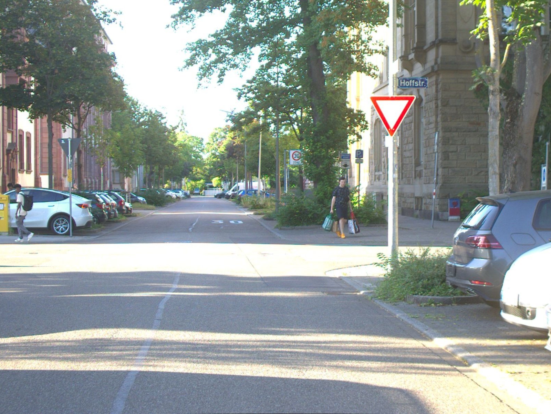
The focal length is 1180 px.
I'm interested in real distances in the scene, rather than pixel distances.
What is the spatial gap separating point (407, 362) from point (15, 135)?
180ft

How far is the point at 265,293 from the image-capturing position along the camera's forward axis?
57.1 feet

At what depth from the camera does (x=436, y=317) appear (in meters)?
14.0

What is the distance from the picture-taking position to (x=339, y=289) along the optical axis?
730 inches

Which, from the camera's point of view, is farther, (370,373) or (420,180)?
(420,180)

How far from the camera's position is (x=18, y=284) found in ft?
63.0

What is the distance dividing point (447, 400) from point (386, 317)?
5779 millimetres

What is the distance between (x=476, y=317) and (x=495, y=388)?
4720mm

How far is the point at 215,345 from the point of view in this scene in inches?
450

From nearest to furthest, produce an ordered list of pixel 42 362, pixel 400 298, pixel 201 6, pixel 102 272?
pixel 42 362, pixel 400 298, pixel 102 272, pixel 201 6

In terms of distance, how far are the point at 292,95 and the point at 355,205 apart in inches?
795

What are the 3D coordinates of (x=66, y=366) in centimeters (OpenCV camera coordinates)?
(-181, 137, 1019)

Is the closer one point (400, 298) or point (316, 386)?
point (316, 386)

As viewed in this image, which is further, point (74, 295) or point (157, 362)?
point (74, 295)

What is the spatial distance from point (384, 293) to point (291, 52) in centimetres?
3260

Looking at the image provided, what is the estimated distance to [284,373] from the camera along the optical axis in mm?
9721

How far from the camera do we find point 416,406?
27.5 feet

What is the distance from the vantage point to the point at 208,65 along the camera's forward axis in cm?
4536

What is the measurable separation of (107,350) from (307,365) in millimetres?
2058

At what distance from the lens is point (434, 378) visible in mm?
9664

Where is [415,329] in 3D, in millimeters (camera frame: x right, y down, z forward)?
(1570, 1361, 13210)

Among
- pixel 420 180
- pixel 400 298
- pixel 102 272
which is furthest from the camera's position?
pixel 420 180

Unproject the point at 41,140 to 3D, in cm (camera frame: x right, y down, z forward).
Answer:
(-1444, -409, 7269)
